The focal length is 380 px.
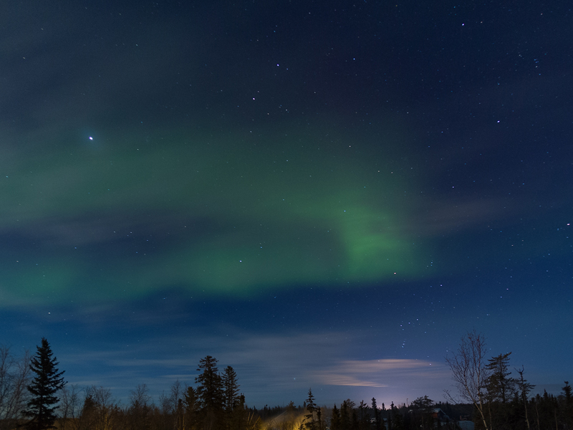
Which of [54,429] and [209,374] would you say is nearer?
[54,429]

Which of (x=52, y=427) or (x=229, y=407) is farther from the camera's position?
(x=229, y=407)

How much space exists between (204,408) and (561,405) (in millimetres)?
66413

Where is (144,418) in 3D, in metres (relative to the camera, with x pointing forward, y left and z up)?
(78.50, 29.03, -41.46)

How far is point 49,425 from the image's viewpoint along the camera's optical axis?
151 feet

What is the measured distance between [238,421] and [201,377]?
8.18 metres

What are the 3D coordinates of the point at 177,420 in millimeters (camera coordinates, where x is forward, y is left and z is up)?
(61281, 17410, -32708)

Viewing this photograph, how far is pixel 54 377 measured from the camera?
48656 millimetres

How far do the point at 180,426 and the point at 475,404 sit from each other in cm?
4266

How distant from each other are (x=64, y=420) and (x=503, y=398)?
58.1 metres

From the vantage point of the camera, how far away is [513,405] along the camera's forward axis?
55.0 m

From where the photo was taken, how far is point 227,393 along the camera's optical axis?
195 feet

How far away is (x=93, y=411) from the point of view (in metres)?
55.9

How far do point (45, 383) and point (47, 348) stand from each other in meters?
4.22

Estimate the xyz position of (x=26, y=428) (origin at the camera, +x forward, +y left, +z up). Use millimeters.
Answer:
(44531, 30156, -24681)

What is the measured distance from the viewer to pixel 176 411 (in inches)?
2618

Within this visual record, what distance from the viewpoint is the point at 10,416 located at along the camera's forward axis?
36875mm

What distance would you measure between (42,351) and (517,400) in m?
66.7

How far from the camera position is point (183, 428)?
4878 centimetres

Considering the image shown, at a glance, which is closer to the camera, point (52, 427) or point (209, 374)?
point (52, 427)

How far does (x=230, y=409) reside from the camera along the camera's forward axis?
57.8m
